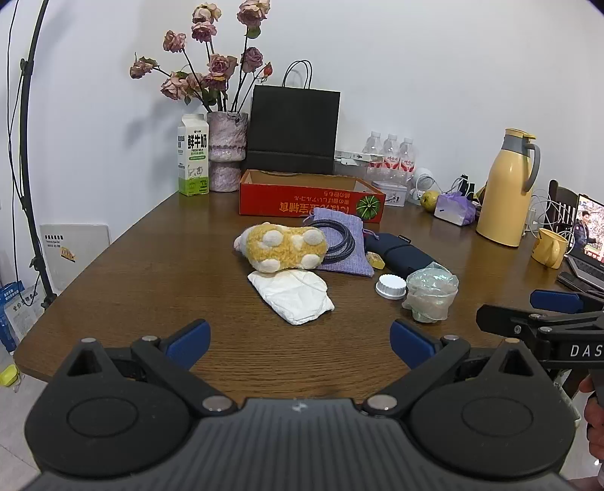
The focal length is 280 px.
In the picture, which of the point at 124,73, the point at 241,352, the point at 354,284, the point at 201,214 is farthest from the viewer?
the point at 124,73

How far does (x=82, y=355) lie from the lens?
69 mm

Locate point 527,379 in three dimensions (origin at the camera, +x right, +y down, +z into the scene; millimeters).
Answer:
(64, 36, 54)

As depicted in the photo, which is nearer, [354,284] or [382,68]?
[354,284]

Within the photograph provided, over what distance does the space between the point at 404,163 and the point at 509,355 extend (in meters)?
0.93

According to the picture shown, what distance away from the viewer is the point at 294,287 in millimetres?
326

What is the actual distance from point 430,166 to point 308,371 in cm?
96.7

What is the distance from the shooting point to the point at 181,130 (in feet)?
2.25

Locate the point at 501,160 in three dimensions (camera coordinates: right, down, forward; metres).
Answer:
(0.535, -0.243, 0.580)

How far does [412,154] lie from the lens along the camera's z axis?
89.7 centimetres

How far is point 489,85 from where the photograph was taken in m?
0.82

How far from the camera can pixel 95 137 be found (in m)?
0.77

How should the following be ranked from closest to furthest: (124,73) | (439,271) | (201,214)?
(439,271), (201,214), (124,73)

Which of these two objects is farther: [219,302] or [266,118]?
[266,118]

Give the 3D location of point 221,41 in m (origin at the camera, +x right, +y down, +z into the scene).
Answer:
(-0.260, -0.691, 0.707)

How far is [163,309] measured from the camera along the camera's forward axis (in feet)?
0.92

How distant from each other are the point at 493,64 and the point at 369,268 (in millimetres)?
1145

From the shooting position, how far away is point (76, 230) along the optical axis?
88.3 cm

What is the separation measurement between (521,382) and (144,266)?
0.42 m

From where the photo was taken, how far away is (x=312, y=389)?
208 mm

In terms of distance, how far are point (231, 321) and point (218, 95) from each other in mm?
659

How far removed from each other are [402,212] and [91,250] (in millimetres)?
1171
